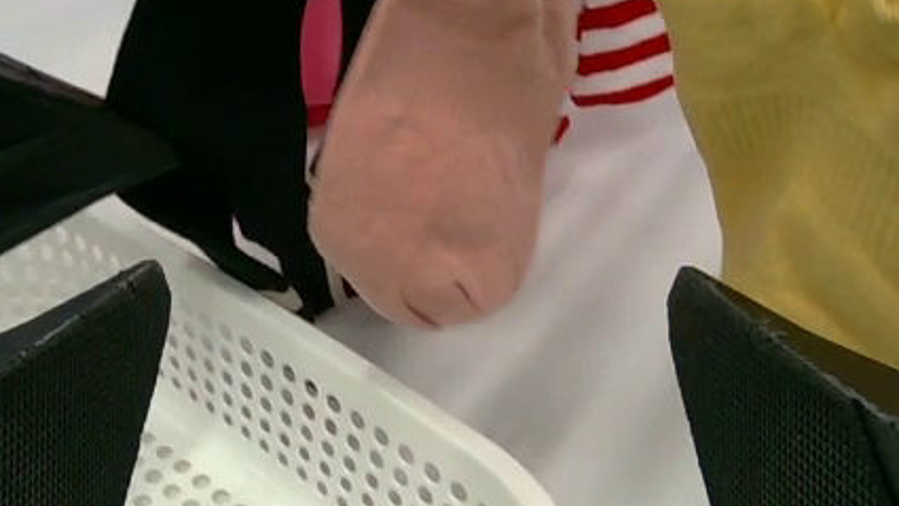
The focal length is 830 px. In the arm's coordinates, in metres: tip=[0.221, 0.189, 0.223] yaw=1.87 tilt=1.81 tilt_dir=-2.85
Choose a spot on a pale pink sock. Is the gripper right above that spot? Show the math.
Pale pink sock: at (430, 178)
Spot straight below the gripper: below the image
Error right in the image ≈ 0.003 m
Error up in the image ≈ 0.077 m
Image right, in the arm's axes = (cos(yaw), sin(yaw)) = (cos(1.87), sin(1.87)) = (-0.295, 0.956)
Image up, in the arm's axes = (-sin(yaw), cos(yaw)) = (-0.956, -0.295)
Move = error right * image right + error up * image up = 0.003 * (-0.295, 0.956) + 0.077 * (-0.956, -0.295) = (-0.074, -0.020) m
Target = tip + move = (0.221, 0.189) + (-0.074, -0.020) = (0.147, 0.169) m
Length of the move = sqrt((-0.074)^2 + (-0.020)^2) = 0.077 m
Lined up (within 0.02 m)? 0.077 >= 0.02, so no
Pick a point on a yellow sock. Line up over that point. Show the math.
Yellow sock: at (857, 102)
Spot straight below the gripper: below the image
Error right in the image ≈ 0.091 m
Error up in the image ≈ 0.037 m
Image right, in the arm's axes = (cos(yaw), sin(yaw)) = (cos(1.87), sin(1.87)) = (-0.295, 0.956)
Image up, in the arm's axes = (-sin(yaw), cos(yaw)) = (-0.956, -0.295)
Move = error right * image right + error up * image up = 0.091 * (-0.295, 0.956) + 0.037 * (-0.956, -0.295) = (-0.062, 0.076) m
Target = tip + move = (0.221, 0.189) + (-0.062, 0.076) = (0.159, 0.265) m
Length of the move = sqrt((-0.062)^2 + 0.076^2) = 0.098 m
Lined up to begin with (within 0.02 m)? 0.098 >= 0.02, so no
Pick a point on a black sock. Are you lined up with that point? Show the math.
Black sock: at (208, 56)
Spot straight below the gripper: below the image
Error right in the image ≈ -0.066 m
Error up in the image ≈ 0.122 m
Image right, in the arm's axes = (cos(yaw), sin(yaw)) = (cos(1.87), sin(1.87)) = (-0.295, 0.956)
Image up, in the arm's axes = (-sin(yaw), cos(yaw)) = (-0.956, -0.295)
Move = error right * image right + error up * image up = -0.066 * (-0.295, 0.956) + 0.122 * (-0.956, -0.295) = (-0.097, -0.099) m
Target = tip + move = (0.221, 0.189) + (-0.097, -0.099) = (0.124, 0.090) m
Length of the move = sqrt((-0.097)^2 + (-0.099)^2) = 0.139 m
Lined up (within 0.02 m)? 0.139 >= 0.02, so no
